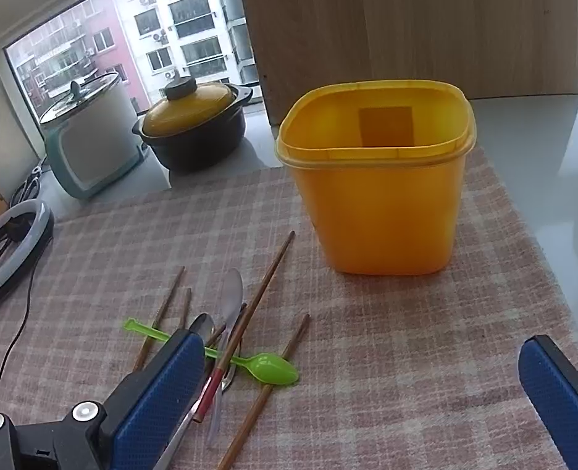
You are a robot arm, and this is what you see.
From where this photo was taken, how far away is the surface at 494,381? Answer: approx. 23.6 centimeters
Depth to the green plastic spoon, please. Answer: approx. 28.1 centimeters
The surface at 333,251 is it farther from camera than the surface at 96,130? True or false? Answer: false
